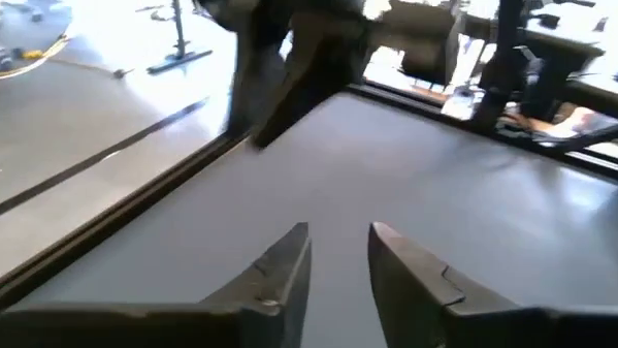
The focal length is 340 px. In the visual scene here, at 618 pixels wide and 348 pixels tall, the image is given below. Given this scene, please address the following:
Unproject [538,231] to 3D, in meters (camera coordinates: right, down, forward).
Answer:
(0.321, 0.081, 0.460)

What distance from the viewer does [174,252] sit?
1.207 feet

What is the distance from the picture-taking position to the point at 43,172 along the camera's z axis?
165.8 cm

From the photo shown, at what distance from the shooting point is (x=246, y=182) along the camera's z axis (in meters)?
0.47

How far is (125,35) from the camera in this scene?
325.5cm

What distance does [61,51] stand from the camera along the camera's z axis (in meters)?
2.83

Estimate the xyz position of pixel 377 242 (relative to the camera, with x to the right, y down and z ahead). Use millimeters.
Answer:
(19, 19, 93)

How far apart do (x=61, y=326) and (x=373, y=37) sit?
17.7 cm

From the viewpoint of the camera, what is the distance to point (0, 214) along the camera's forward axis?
1440 mm

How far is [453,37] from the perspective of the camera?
0.15 metres

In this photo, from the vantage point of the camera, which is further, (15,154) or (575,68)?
(15,154)

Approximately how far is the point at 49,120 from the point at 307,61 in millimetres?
2454

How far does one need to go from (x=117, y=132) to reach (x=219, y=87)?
2.903 feet

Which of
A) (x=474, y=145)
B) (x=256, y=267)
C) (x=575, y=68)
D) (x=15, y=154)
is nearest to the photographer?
(x=256, y=267)

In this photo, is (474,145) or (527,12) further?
(474,145)

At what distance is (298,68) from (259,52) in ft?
0.10

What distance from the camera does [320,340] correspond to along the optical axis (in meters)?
0.31

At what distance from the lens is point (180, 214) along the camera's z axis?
16.25 inches

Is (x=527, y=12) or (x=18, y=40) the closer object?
(x=527, y=12)

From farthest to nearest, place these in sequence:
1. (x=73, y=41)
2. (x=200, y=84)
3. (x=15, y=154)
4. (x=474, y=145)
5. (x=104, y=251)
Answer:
(x=73, y=41), (x=200, y=84), (x=15, y=154), (x=474, y=145), (x=104, y=251)

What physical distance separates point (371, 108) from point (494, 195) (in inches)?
11.81

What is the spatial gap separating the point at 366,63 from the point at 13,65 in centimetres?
335.6

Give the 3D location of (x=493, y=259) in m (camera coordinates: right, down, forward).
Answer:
(0.231, 0.107, 0.411)
